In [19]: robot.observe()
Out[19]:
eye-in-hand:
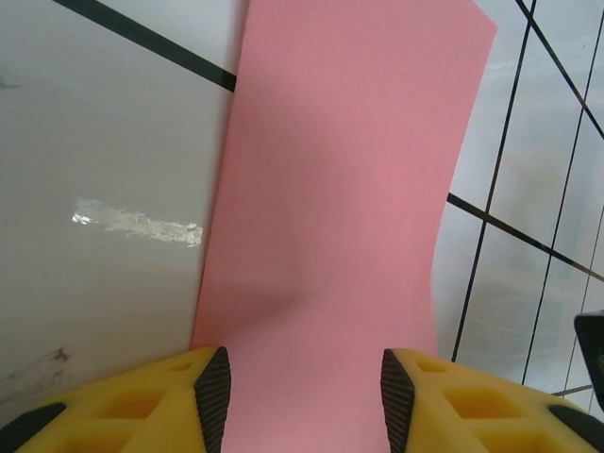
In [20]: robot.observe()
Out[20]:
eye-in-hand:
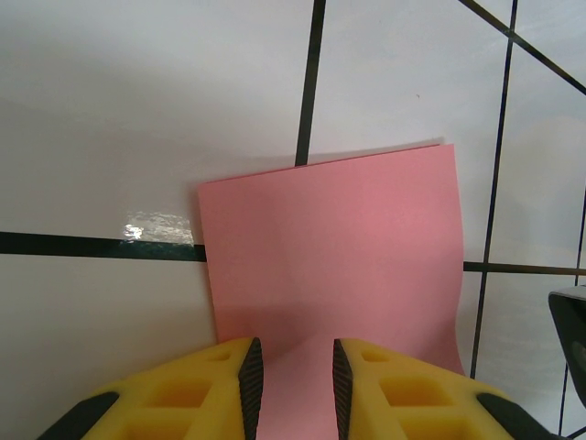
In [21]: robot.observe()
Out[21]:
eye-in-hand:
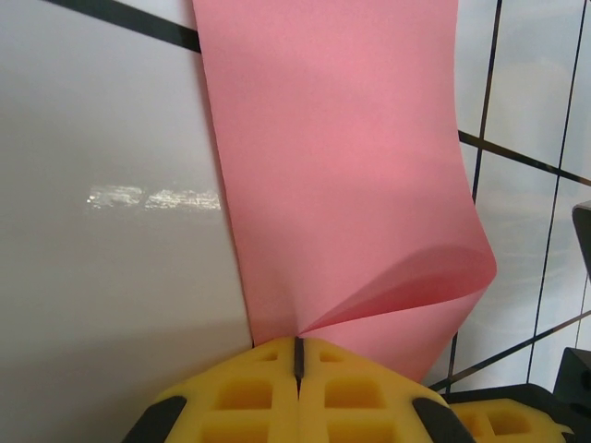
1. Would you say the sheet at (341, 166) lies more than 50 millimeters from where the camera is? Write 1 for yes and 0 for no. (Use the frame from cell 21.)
1
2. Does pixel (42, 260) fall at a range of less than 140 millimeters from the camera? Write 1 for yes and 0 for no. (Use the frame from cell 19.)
1
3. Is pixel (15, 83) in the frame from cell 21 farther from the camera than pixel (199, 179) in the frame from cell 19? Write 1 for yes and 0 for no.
0
